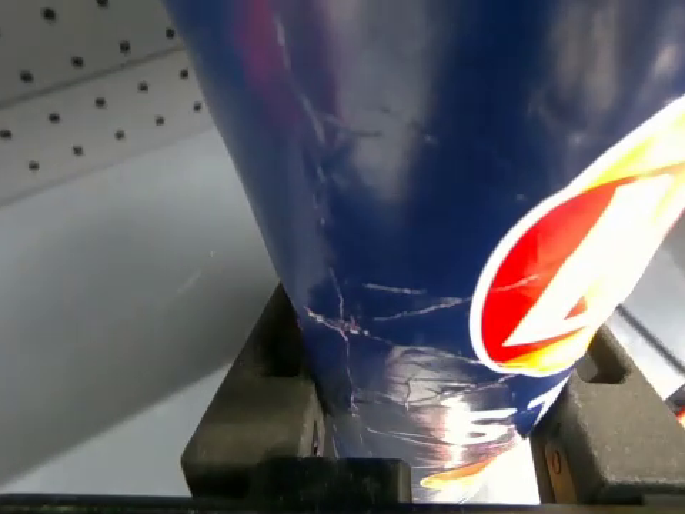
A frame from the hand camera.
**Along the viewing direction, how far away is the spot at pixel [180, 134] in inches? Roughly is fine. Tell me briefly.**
12 inches.

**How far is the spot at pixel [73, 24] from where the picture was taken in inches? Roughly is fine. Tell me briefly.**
9 inches or so.

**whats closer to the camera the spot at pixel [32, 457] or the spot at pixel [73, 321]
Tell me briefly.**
The spot at pixel [32, 457] is closer to the camera.

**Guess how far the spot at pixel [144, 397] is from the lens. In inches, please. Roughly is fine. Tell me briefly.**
It's about 9 inches away.

